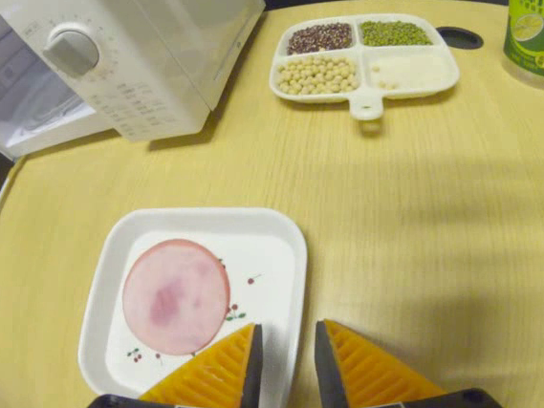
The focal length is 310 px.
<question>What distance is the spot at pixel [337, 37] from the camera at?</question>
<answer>Its depth is about 0.258 m.</answer>
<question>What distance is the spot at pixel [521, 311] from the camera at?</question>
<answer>Its depth is about 0.112 m.</answer>
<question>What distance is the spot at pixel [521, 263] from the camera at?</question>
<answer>Its depth is about 0.124 m.</answer>
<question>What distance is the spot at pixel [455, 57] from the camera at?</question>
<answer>Its depth is about 0.214 m.</answer>
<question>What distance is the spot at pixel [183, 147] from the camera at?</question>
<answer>Its depth is about 0.256 m.</answer>
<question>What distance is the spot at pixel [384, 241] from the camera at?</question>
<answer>Its depth is about 0.160 m.</answer>
